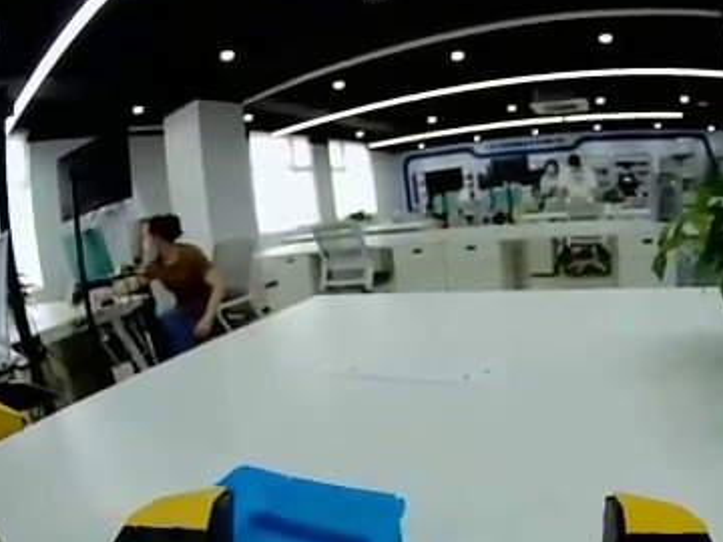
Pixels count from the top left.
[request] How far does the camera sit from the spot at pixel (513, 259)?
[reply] Maybe 2.97 meters.
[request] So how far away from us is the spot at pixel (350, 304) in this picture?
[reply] 1.24 meters, roughly.
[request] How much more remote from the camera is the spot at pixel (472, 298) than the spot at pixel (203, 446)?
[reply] Approximately 0.59 meters.
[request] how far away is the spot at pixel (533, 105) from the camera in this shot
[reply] I'd estimate 4.83 meters.
